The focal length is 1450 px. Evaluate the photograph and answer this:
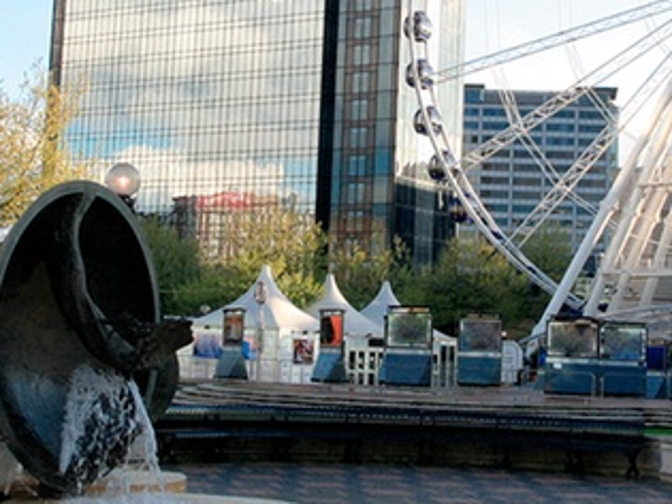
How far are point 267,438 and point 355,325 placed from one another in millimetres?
24793

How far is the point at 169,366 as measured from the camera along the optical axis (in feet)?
46.0

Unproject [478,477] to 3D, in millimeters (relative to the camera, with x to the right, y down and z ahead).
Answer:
(2038, 3187, 20799)

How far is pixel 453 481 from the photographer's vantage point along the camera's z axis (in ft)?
65.7

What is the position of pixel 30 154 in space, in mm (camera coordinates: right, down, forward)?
(-7473, -2392, 35615)

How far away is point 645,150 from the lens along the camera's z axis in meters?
40.8

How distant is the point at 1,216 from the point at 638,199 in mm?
18422

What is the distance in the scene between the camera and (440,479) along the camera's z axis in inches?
798

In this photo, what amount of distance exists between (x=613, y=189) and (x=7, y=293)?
107 ft

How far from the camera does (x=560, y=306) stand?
148ft

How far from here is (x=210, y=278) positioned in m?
75.6

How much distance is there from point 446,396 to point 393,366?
4.96 metres

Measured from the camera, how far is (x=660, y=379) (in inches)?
1557

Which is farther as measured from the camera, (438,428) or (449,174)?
(449,174)

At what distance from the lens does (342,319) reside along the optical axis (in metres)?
45.7

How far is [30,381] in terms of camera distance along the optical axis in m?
12.1

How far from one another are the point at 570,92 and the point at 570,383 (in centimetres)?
791

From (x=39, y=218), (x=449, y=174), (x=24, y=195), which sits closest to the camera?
(x=39, y=218)

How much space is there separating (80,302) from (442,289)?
209ft

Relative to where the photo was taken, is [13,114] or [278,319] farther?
[278,319]

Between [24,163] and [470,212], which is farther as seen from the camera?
[470,212]

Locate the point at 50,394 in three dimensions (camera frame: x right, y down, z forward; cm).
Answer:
(-238, 117, 1226)

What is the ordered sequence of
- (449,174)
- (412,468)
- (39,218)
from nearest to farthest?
(39,218) < (412,468) < (449,174)
